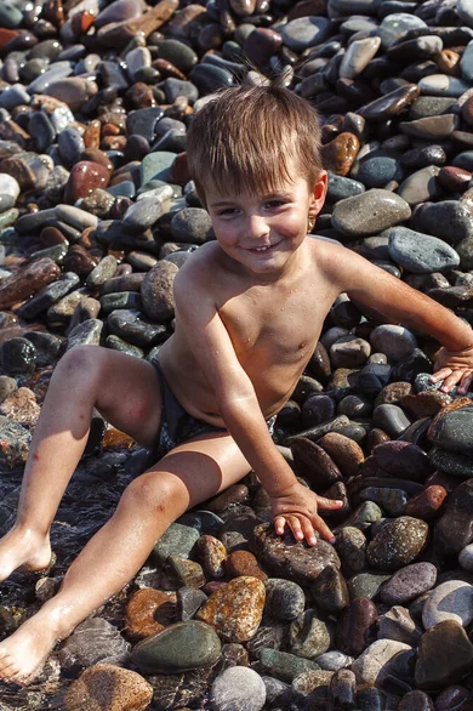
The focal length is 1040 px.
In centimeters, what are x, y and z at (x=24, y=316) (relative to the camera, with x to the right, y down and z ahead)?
(-112, -21, 555)

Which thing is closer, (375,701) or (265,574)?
(375,701)

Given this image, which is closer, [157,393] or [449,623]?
[449,623]

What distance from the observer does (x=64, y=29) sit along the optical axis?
858 cm

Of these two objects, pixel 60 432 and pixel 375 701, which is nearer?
pixel 375 701

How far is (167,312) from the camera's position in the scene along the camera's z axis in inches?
198

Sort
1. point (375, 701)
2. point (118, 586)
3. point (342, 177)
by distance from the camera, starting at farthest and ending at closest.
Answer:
point (342, 177), point (118, 586), point (375, 701)

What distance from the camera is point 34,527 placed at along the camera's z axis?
12.0 ft

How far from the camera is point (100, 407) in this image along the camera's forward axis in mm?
3868

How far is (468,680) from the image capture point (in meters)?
2.95

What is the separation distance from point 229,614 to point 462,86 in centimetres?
350

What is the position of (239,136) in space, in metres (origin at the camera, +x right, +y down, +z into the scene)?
(0.01, -0.72, 3.44)

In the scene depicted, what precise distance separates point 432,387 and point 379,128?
2.06 m

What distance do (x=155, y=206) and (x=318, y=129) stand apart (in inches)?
84.7

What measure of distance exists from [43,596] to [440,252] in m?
2.38

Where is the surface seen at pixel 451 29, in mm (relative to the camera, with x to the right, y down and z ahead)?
(1211, -1832, 5879)

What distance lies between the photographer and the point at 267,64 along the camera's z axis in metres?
6.92

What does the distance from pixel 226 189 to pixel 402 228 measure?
1.70 m

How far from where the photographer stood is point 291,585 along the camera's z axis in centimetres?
341

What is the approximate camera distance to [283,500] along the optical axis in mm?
3670

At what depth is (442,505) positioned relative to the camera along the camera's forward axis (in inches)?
138

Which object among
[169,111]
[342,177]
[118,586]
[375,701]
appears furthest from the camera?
[169,111]

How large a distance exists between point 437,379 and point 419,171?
156cm
